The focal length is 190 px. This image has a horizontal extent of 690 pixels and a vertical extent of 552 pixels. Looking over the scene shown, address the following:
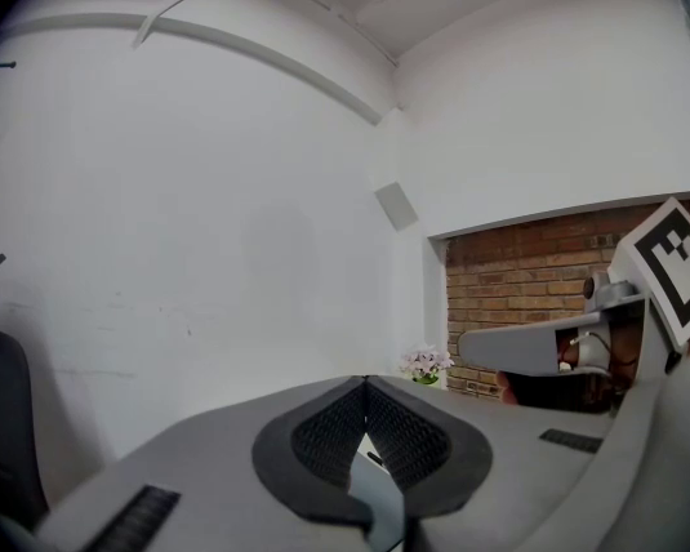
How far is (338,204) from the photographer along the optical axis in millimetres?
829

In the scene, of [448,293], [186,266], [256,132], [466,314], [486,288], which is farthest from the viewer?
[448,293]

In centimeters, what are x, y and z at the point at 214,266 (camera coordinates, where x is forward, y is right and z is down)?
(53.1, -38.8, -2.8)

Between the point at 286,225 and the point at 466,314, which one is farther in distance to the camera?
the point at 466,314

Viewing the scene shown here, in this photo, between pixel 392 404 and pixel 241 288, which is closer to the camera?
pixel 392 404

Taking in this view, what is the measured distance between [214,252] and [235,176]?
0.268 metres

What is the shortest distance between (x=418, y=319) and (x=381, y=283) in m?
0.254

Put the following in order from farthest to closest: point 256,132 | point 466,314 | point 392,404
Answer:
1. point 466,314
2. point 256,132
3. point 392,404

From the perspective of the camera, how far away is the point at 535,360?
0.080m

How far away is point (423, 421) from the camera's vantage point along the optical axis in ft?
0.206

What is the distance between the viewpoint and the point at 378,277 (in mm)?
926

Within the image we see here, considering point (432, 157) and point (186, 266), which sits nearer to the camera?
point (186, 266)

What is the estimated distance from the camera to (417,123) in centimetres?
99.9

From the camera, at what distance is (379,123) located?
1008 mm

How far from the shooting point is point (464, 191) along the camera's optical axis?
0.775m

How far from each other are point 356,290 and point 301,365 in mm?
377

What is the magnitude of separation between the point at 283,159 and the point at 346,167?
32.3 centimetres

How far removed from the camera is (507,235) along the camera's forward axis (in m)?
0.743

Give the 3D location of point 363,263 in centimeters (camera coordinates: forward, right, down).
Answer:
(87.9, 8.2, -5.6)

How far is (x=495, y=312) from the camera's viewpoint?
761 millimetres

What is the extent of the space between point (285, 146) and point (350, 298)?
0.685m

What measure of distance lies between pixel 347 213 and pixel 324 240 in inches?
7.41

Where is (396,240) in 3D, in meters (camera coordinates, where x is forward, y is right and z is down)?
(1.036, 0.283, -0.197)
